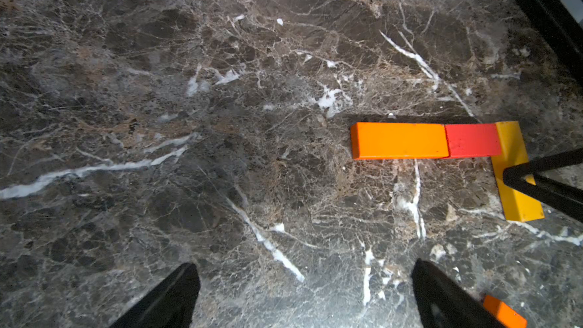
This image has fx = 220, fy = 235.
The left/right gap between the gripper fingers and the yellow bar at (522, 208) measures twenty-one centimetres to the right.
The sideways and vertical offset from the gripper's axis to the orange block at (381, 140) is seven centimetres to the right and zero centimetres up.
